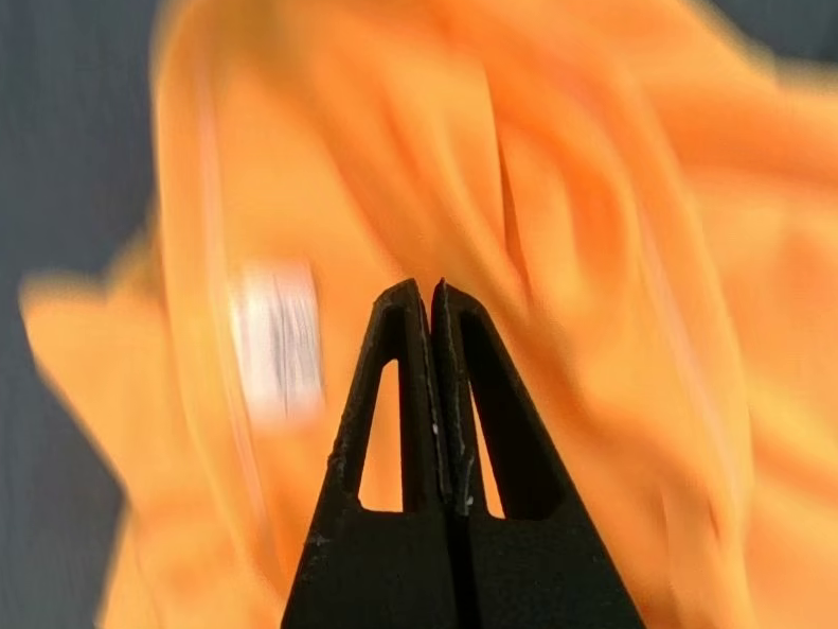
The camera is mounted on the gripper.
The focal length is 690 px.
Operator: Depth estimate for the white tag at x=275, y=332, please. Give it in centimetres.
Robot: About 16.7 cm
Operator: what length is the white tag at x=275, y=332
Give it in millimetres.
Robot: About 40 mm
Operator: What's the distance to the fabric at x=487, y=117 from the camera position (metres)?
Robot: About 0.152 m
